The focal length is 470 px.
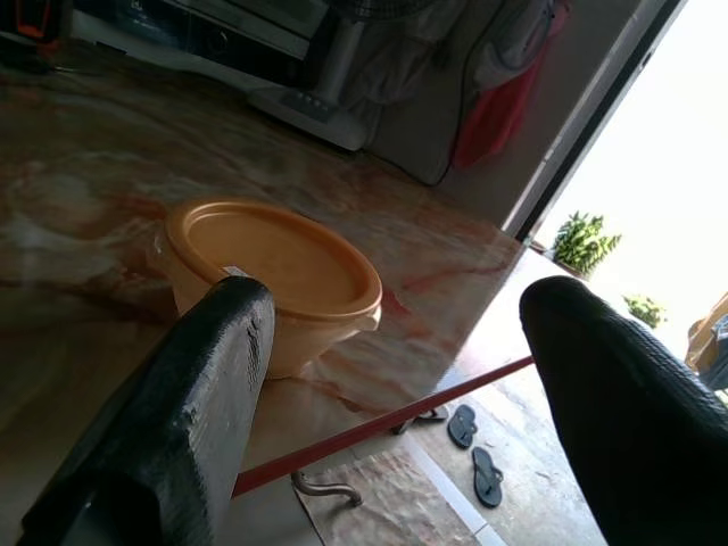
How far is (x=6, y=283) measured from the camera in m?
0.229

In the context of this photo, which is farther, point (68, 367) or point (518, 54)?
point (518, 54)

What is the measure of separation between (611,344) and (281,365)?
19.3 centimetres

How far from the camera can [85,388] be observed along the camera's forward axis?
19.7cm

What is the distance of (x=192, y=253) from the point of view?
213 millimetres

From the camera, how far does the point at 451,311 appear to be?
440mm

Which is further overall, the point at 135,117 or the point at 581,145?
the point at 581,145

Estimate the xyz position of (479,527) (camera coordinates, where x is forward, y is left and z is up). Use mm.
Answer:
(1168, -282, -640)

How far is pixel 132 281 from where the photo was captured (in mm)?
272

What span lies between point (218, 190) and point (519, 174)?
27.21 inches

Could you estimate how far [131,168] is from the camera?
40.3 cm

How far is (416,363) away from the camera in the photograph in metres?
0.331

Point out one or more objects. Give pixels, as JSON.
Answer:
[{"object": "bowl", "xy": [273, 280]}]

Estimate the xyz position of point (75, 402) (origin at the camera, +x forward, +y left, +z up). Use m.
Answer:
(0.189, 0.120, -0.052)

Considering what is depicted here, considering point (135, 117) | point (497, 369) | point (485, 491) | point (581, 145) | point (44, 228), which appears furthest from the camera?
point (485, 491)

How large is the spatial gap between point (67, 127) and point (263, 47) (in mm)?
792

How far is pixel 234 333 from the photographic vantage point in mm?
77

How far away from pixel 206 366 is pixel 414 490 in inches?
48.73
